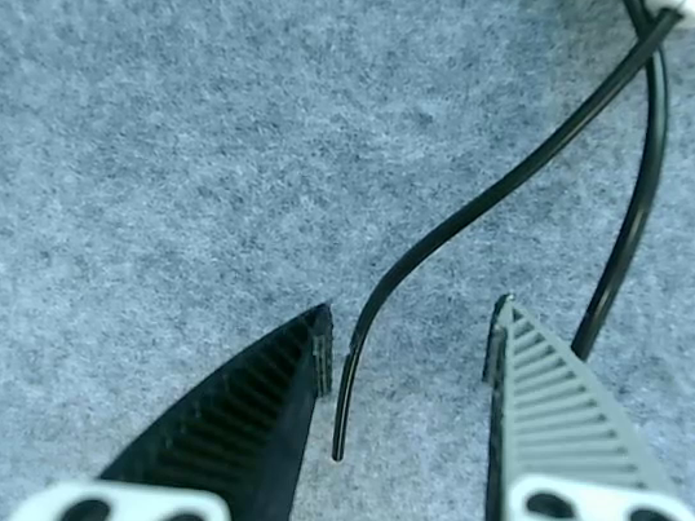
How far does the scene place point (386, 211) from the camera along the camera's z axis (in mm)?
141

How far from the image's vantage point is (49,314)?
0.169 metres

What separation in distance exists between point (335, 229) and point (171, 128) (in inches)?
1.82

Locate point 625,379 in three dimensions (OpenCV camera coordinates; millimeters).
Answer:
(71, 30, 150)

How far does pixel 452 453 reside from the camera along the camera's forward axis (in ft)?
0.550

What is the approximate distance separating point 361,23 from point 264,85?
0.026 metres

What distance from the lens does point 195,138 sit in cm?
14.1

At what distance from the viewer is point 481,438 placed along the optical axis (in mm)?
164

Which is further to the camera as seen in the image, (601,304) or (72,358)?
(72,358)

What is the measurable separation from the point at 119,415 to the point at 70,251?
0.176ft

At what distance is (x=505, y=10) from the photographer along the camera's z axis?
4.71 inches

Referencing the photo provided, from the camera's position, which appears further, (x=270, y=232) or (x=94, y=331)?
(x=94, y=331)

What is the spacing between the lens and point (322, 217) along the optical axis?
5.68 inches

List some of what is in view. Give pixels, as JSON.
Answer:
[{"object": "black cord", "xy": [488, 203]}]

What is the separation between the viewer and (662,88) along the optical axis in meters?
0.101

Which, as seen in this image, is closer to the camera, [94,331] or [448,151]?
[448,151]

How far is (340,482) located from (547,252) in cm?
9.3

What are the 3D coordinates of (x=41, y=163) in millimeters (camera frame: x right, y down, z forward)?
(-78, -25, 150)
